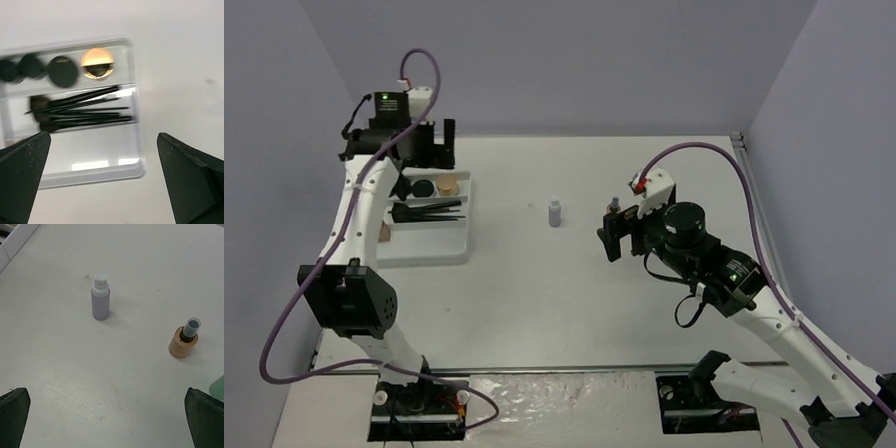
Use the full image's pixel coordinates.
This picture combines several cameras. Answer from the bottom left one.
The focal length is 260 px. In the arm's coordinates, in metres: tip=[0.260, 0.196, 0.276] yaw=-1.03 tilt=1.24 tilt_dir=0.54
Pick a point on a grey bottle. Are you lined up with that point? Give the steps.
Grey bottle: pixel (100, 298)
Where the gripper would land if it went straight down: (110, 436)
Error right in the image ≈ -0.012 m
Error up in the image ≈ 0.201 m
Image right, in the arm's axes = (cos(yaw), sin(yaw)) = (cos(-1.03), sin(-1.03)) = (0.515, -0.857)
Image up, in the arm's axes = (-sin(yaw), cos(yaw)) = (0.857, 0.515)
Move = error right · image right + error up · image up = -0.012 · (0.515, -0.857) + 0.201 · (0.857, 0.515) = (0.166, 0.114) m
New position = tip + move = (0.260, 0.196) + (0.166, 0.114) = (0.426, 0.310) m
Distance to move = √(0.166² + 0.114²) = 0.201 m
Lined up (within 0.02 m)? 0.201 ≥ 0.02, so no
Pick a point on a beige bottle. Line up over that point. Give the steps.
Beige bottle: pixel (184, 339)
Where the gripper would land if it went straight down: (110, 436)
Error right in the image ≈ 0.115 m
Error up in the image ≈ 0.136 m
Image right, in the arm's axes = (cos(yaw), sin(yaw)) = (cos(-1.03), sin(-1.03)) = (0.515, -0.857)
Image up, in the arm's axes = (-sin(yaw), cos(yaw)) = (0.857, 0.515)
Move = error right · image right + error up · image up = 0.115 · (0.515, -0.857) + 0.136 · (0.857, 0.515) = (0.176, -0.029) m
New position = tip + move = (0.260, 0.196) + (0.176, -0.029) = (0.436, 0.167) m
Distance to move = √(0.176² + (-0.029)²) = 0.178 m
Already lined up (within 0.02 m)? 0.178 ≥ 0.02, so no
